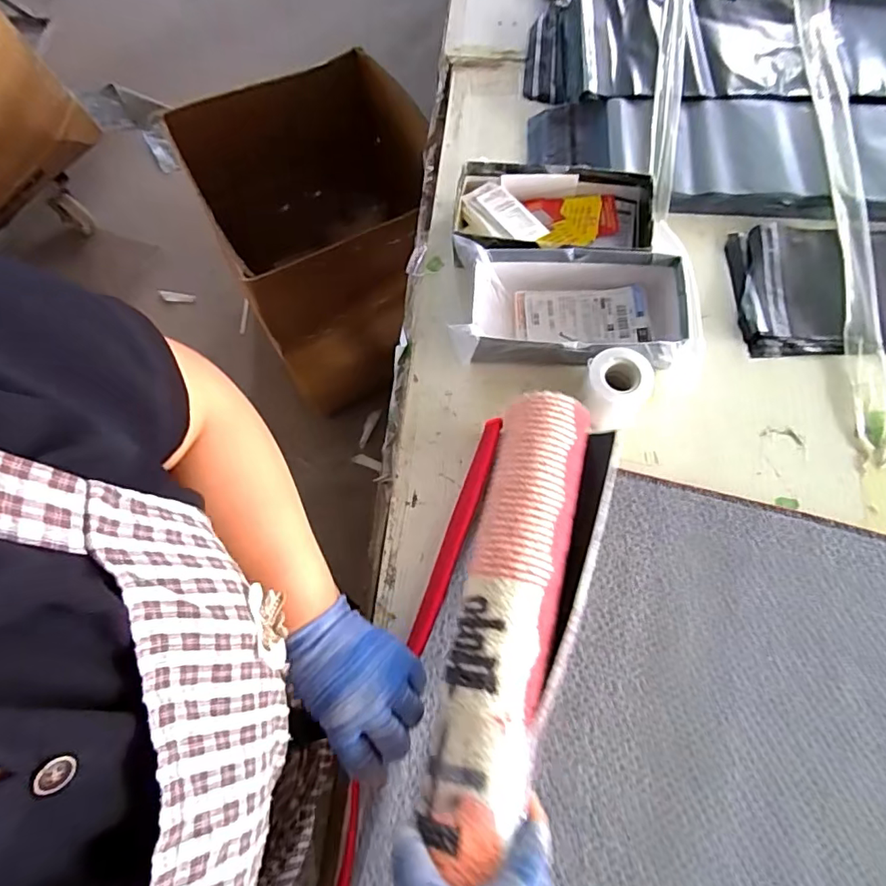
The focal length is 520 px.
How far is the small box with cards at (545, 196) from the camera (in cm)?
59.5
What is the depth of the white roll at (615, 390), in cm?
51.6
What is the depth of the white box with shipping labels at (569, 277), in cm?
55.5
